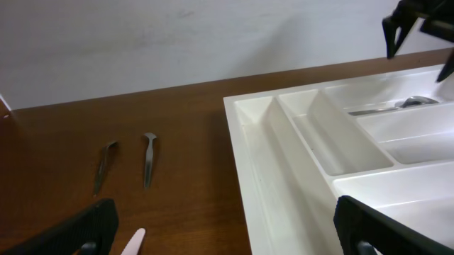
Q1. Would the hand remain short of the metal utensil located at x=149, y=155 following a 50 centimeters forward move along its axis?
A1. no

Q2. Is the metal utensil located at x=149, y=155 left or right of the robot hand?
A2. left

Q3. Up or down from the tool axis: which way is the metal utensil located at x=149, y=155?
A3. down

